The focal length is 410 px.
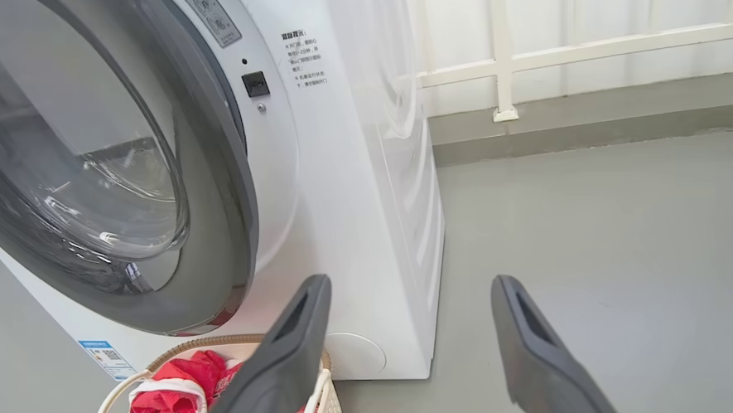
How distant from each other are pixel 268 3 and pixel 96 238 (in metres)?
0.389

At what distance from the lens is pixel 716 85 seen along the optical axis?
1179 mm

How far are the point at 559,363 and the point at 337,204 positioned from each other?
0.402 meters

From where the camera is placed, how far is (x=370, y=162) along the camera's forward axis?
17.30 inches

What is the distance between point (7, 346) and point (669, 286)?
5.070 ft

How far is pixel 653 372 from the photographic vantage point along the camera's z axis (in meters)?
0.547

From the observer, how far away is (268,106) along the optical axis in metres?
0.448

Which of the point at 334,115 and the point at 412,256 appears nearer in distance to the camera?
the point at 334,115

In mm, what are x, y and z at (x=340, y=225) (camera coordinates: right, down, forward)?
(-32, 23, 483)

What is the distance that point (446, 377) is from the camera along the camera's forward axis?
0.635 m

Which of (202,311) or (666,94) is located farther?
(666,94)

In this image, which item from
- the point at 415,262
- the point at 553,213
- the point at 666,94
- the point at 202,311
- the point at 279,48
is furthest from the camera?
the point at 666,94

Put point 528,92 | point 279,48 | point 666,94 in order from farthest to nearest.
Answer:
point 528,92 → point 666,94 → point 279,48

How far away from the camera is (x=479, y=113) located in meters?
1.450

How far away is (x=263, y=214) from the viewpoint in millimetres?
523

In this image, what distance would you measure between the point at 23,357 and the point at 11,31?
920 mm

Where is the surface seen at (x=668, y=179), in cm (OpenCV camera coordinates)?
(74.6, -7.0, 96.3)

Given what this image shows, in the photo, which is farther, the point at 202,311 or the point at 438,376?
the point at 438,376

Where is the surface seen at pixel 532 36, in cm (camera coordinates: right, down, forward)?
(52.9, -54.1, 132.8)

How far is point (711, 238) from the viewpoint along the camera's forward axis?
2.459ft

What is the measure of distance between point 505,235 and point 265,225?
0.608m

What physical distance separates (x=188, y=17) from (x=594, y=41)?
1.268 m

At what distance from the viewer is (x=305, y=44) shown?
1.282 feet
